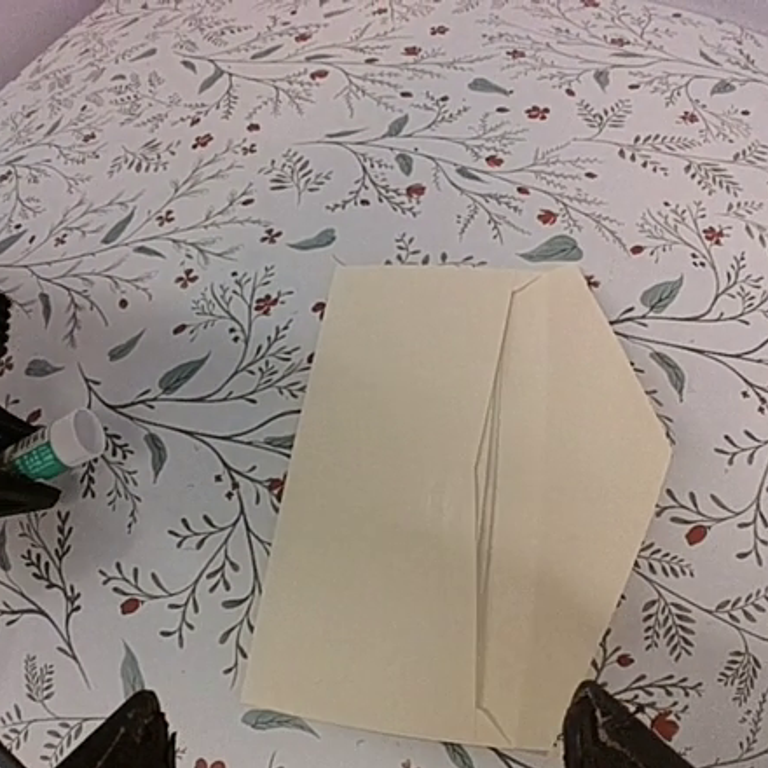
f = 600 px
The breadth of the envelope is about 15.3 cm.
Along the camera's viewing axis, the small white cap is 24.5 cm out.
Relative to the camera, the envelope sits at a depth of 24.7 cm.
